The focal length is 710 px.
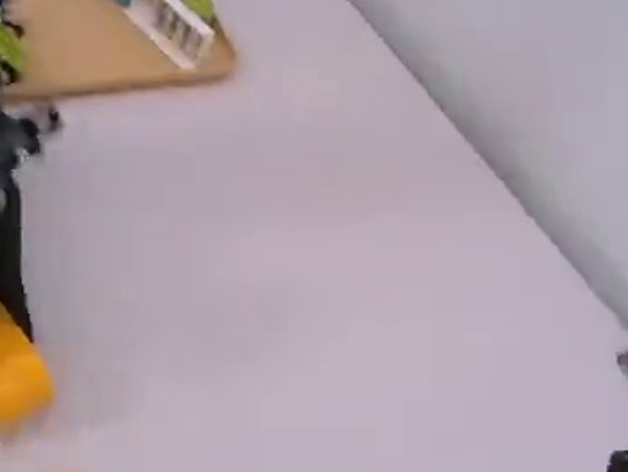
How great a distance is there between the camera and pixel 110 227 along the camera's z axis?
0.443 meters

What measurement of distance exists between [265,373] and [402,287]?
0.125 m

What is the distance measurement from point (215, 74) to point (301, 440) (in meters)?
0.315

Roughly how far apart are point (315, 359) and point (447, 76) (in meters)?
0.351

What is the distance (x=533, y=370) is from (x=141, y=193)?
0.283 metres

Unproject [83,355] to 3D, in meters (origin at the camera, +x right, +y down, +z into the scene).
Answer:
(-0.126, 0.066, 0.379)

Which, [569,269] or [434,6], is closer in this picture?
[569,269]

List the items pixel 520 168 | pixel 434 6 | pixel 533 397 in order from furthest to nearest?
1. pixel 434 6
2. pixel 520 168
3. pixel 533 397

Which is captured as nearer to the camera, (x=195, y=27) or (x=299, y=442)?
(x=299, y=442)

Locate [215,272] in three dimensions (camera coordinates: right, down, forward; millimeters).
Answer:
(-63, 23, 444)

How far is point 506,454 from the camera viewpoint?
0.417 metres

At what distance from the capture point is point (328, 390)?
411mm

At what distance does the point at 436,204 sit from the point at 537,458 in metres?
0.205

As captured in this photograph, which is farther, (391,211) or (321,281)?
(391,211)

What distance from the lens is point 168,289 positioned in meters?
0.425

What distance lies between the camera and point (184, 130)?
52.6cm

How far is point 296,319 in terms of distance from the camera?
43.7cm

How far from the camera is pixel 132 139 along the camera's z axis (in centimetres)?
50.3

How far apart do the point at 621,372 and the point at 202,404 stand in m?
0.289

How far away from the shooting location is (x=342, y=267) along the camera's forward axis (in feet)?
1.570

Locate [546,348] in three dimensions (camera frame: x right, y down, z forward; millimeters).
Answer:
(154, 75, 483)

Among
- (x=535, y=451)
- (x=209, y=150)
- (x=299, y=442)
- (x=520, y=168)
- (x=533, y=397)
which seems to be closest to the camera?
(x=299, y=442)

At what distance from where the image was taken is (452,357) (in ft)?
1.489
